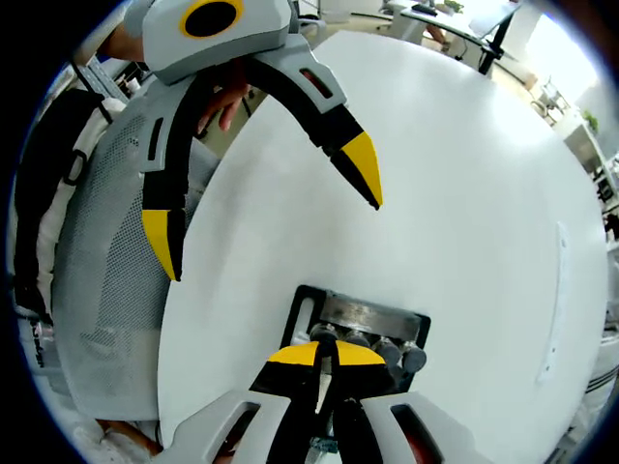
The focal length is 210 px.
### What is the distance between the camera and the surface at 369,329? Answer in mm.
142 millimeters

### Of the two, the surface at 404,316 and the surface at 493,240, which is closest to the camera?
the surface at 404,316

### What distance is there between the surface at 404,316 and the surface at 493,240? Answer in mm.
176 millimeters

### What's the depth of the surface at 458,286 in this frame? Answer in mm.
186 millimeters

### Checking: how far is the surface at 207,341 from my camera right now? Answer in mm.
190 millimeters

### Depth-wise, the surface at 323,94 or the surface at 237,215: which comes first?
the surface at 323,94

